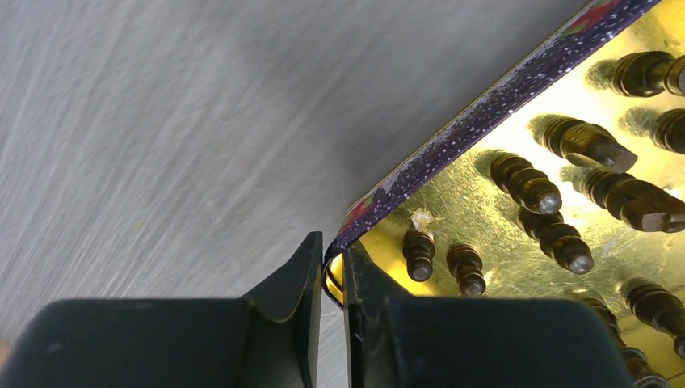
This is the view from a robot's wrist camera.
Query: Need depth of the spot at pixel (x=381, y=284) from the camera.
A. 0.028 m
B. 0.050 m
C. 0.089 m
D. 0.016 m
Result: C. 0.089 m
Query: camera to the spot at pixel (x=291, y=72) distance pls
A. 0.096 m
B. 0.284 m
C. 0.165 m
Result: C. 0.165 m
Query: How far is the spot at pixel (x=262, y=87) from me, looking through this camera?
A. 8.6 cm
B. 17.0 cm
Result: B. 17.0 cm
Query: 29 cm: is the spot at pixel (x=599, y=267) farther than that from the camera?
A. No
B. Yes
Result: A. No
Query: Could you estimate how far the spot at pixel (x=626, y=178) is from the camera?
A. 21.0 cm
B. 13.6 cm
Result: B. 13.6 cm
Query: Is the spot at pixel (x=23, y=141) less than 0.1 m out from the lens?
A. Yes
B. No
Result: B. No
